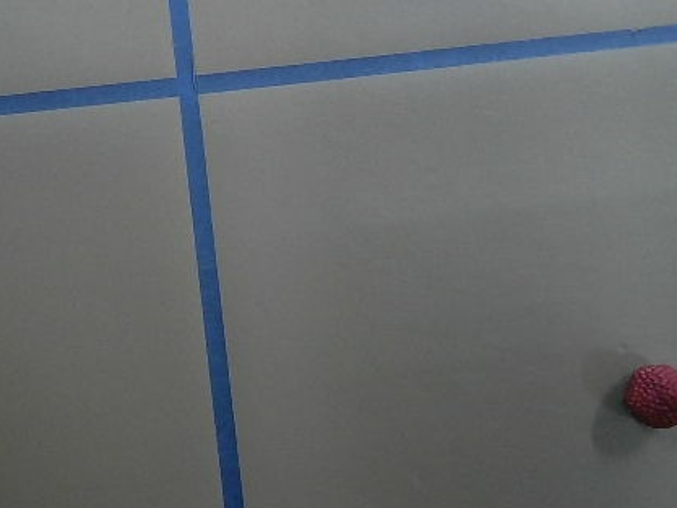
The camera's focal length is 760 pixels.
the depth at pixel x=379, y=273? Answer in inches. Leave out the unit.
15.1
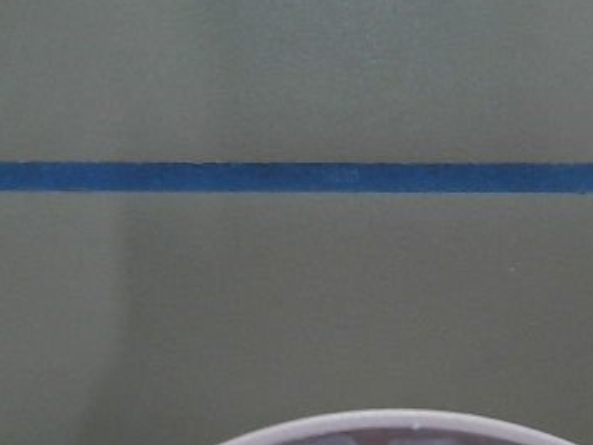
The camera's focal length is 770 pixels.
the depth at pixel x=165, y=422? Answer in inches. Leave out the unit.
10.2
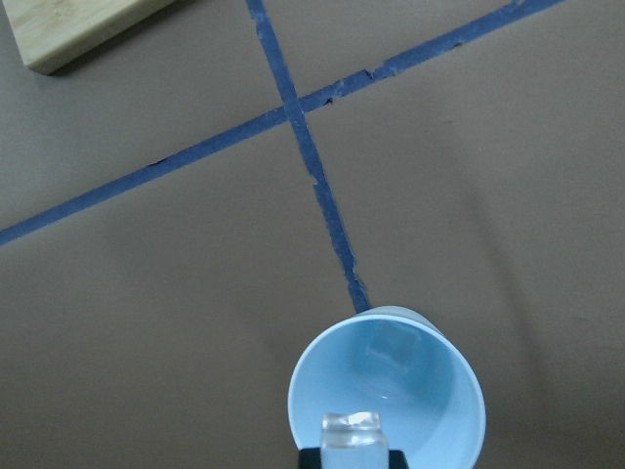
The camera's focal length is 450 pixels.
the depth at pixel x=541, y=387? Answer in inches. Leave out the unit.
9.4
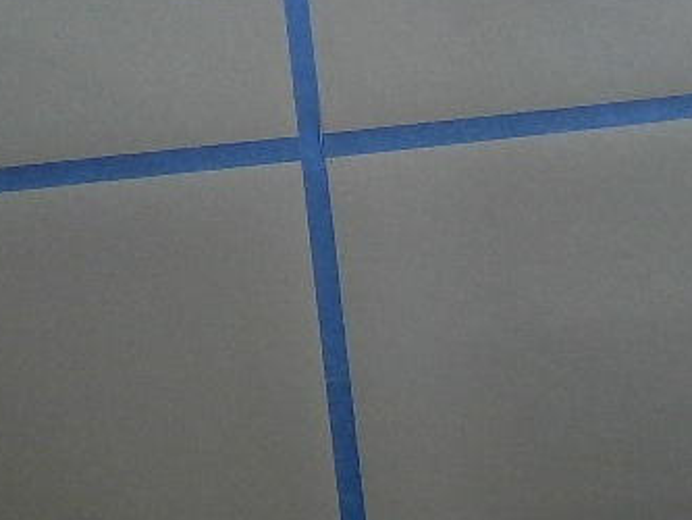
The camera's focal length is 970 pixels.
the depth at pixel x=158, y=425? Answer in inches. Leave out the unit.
14.9
